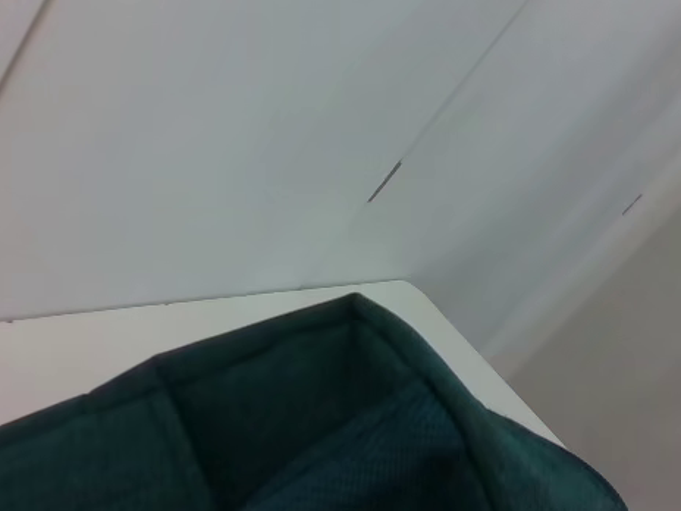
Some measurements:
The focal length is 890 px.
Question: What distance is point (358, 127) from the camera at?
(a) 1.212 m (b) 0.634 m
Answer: b

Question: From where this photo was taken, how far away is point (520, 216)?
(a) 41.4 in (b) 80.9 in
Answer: a

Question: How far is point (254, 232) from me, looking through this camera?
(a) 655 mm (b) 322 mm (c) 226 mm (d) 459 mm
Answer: a

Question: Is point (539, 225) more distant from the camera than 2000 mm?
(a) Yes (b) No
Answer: b

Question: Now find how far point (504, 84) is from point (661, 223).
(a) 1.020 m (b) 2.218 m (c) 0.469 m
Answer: a

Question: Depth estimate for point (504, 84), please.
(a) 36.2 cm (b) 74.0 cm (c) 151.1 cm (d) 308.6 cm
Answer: b

